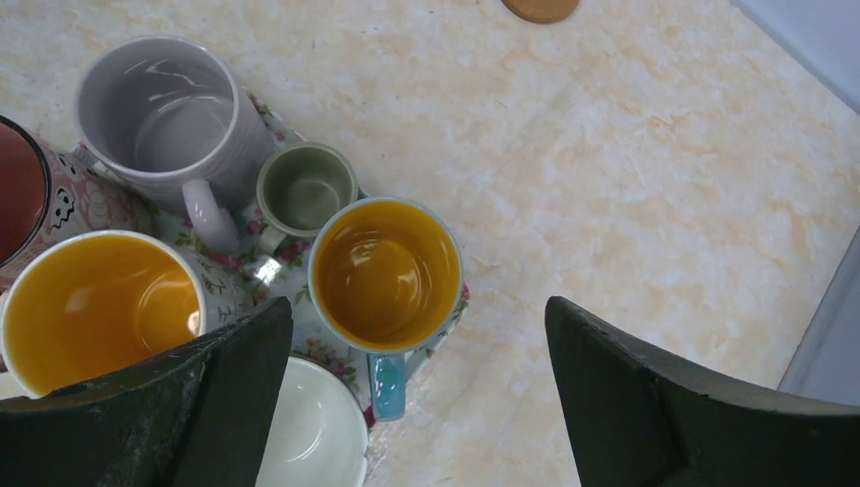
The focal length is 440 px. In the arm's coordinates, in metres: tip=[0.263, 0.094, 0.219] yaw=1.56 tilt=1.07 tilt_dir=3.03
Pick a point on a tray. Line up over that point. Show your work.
Tray: at (276, 276)
Going straight down, the gripper lands at: (374, 321)
Error right in the image ≈ -0.075 m
Error up in the image ≈ 0.032 m
Image right, in the arm's axes = (cos(yaw), sin(yaw)) = (cos(1.56), sin(1.56)) = (0.011, 1.000)
Image up, in the arm's axes = (-sin(yaw), cos(yaw)) = (-1.000, 0.011)
Move = error right × image right + error up × image up = -0.075 × (0.011, 1.000) + 0.032 × (-1.000, 0.011) = (-0.033, -0.075) m
Target = tip + move = (0.263, 0.094) + (-0.033, -0.075) = (0.230, 0.019) m
Length of the move = √((-0.033)² + (-0.075)²) = 0.082 m
Lined up before the move (within 0.02 m)? 0.082 ≥ 0.02, so no
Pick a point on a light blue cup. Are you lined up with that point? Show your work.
Light blue cup: at (386, 349)
Going straight down, the gripper lands at: (374, 321)
Error right in the image ≈ -0.002 m
Error up in the image ≈ -0.017 m
Image right, in the arm's axes = (cos(yaw), sin(yaw)) = (cos(1.56), sin(1.56)) = (0.011, 1.000)
Image up, in the arm's axes = (-sin(yaw), cos(yaw)) = (-1.000, 0.011)
Move = error right × image right + error up × image up = -0.002 × (0.011, 1.000) + (-0.017) × (-1.000, 0.011) = (0.017, -0.002) m
Target = tip + move = (0.263, 0.094) + (0.017, -0.002) = (0.280, 0.092) m
Length of the move = √(0.017² + (-0.002)²) = 0.017 m
Lined up (within 0.02 m)? 0.017 < 0.02, so yes
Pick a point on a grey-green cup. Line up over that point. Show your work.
Grey-green cup: at (305, 182)
Going straight down, the gripper lands at: (374, 321)
Error right in the image ≈ -0.056 m
Error up in the image ≈ 0.103 m
Image right, in the arm's axes = (cos(yaw), sin(yaw)) = (cos(1.56), sin(1.56)) = (0.011, 1.000)
Image up, in the arm's axes = (-sin(yaw), cos(yaw)) = (-1.000, 0.011)
Move = error right × image right + error up × image up = -0.056 × (0.011, 1.000) + 0.103 × (-1.000, 0.011) = (-0.104, -0.055) m
Target = tip + move = (0.263, 0.094) + (-0.104, -0.055) = (0.159, 0.039) m
Length of the move = √((-0.104)² + (-0.055)²) = 0.118 m
Lined up before the move (within 0.02 m)? 0.118 ≥ 0.02, so no
